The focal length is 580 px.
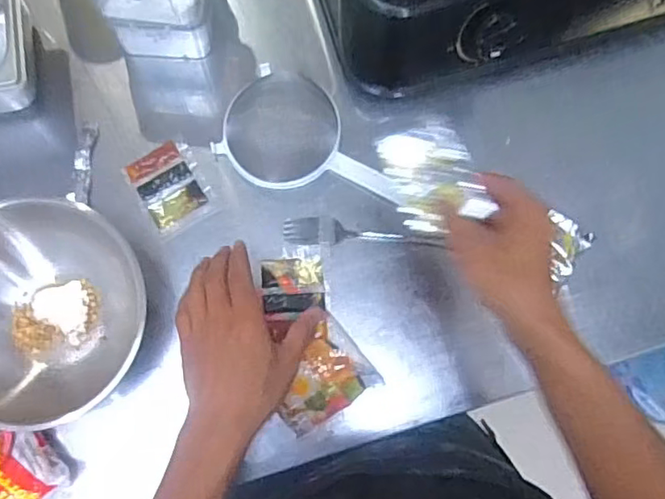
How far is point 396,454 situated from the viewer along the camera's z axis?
1.582 feet

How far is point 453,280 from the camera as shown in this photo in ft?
1.860

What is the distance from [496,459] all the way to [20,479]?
39.4 cm

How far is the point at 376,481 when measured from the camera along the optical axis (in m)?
0.430

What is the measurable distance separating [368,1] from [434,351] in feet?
1.061

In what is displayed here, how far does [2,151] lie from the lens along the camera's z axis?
23.15 inches

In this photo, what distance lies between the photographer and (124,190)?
56.3cm

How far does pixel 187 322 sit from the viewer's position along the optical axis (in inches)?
17.76

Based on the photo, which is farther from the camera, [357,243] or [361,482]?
[357,243]

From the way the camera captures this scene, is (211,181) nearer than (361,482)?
No

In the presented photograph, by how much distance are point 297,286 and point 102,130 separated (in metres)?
0.262

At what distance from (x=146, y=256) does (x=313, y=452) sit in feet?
0.796

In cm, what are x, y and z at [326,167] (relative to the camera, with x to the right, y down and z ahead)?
(-0.8, -7.9, 57.6)

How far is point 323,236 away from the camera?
56.8cm

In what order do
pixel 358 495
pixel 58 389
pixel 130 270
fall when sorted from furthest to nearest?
1. pixel 58 389
2. pixel 130 270
3. pixel 358 495

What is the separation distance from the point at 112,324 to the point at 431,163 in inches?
13.35

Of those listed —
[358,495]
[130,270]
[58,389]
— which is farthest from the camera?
[58,389]

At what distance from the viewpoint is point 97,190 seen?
56.4 cm

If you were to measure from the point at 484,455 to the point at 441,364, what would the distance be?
0.377 feet

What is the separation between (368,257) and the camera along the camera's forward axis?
57.3 centimetres

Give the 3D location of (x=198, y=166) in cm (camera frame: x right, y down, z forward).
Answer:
(-13.4, -8.2, 57.1)

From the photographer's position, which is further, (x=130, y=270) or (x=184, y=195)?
(x=184, y=195)

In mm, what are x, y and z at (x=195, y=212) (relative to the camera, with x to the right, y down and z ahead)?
(-136, -36, 565)
